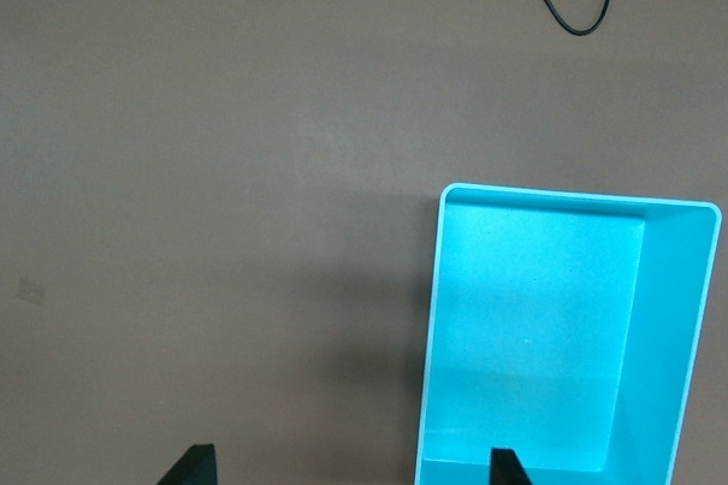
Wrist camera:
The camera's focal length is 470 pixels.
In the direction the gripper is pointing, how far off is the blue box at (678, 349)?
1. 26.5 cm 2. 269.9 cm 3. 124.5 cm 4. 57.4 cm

1

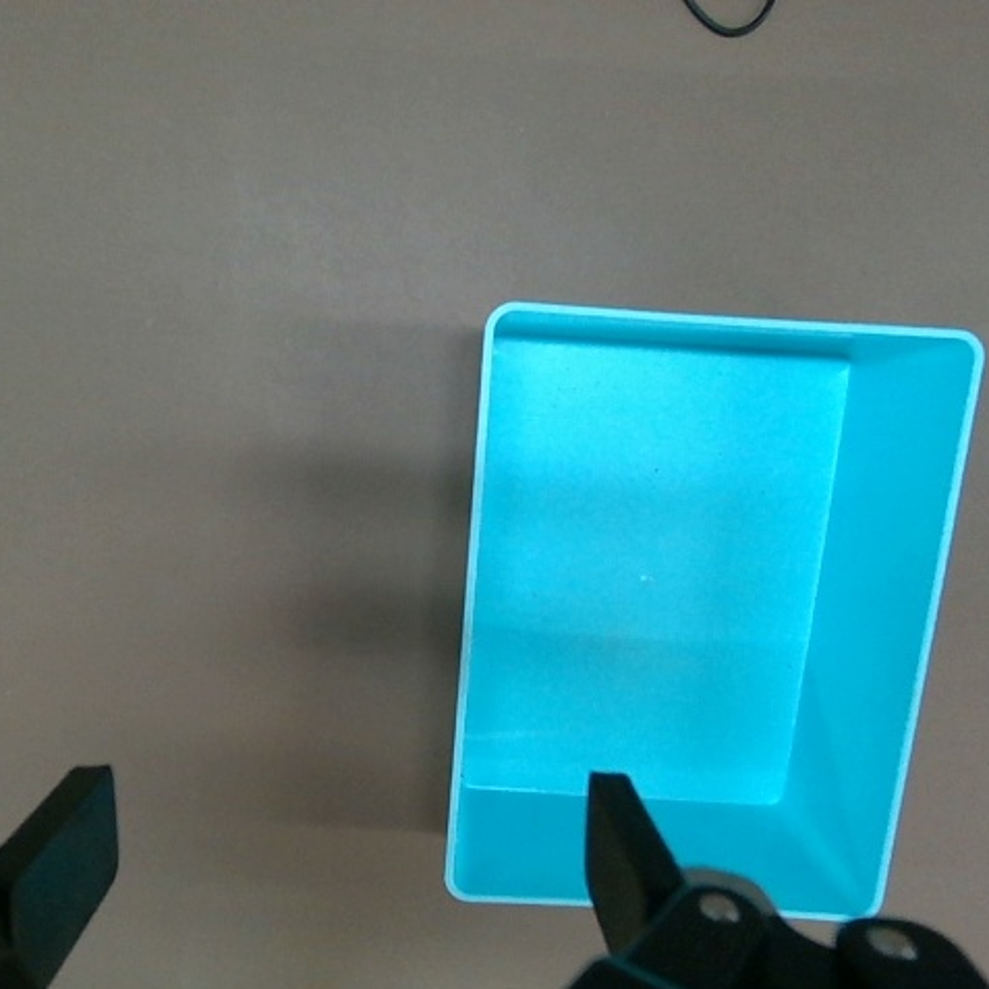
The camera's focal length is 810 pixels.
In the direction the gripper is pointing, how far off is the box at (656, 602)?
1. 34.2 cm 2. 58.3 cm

1

